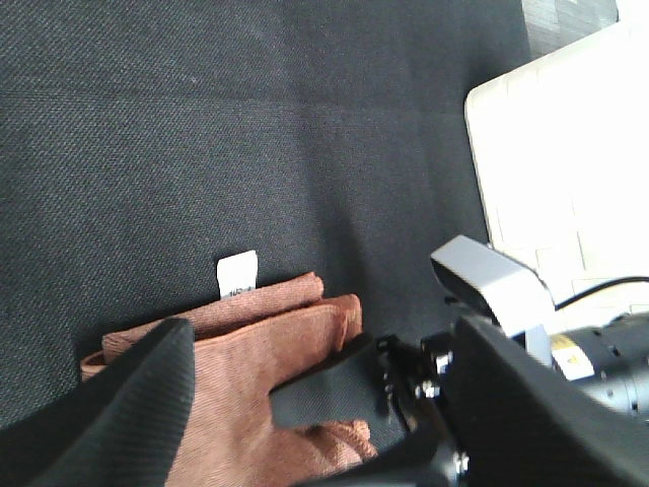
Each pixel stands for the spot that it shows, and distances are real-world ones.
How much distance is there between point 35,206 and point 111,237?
0.037 meters

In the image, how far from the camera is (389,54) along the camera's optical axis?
0.458 m

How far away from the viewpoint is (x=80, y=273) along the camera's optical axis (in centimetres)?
24.3

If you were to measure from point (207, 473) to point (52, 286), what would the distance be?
0.130 meters

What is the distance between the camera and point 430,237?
1.507 feet

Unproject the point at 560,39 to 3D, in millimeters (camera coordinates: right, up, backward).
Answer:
(371, 285, -790)

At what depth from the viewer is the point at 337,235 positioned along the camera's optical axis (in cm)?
37.3

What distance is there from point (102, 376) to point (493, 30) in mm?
642

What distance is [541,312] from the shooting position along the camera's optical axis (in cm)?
22.4

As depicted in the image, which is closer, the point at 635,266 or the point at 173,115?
the point at 173,115

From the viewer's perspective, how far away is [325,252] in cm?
36.2

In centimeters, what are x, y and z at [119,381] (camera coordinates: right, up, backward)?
(-3.5, -2.7, -8.6)

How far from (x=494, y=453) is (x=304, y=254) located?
25.5 cm

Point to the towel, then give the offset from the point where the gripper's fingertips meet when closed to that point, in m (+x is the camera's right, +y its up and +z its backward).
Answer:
(255, 355), offset (-0.040, -0.049, -0.179)

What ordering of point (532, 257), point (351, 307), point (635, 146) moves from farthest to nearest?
point (532, 257), point (635, 146), point (351, 307)

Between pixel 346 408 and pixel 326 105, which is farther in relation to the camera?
pixel 326 105

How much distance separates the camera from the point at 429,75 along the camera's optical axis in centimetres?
50.0

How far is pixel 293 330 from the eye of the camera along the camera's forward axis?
316mm
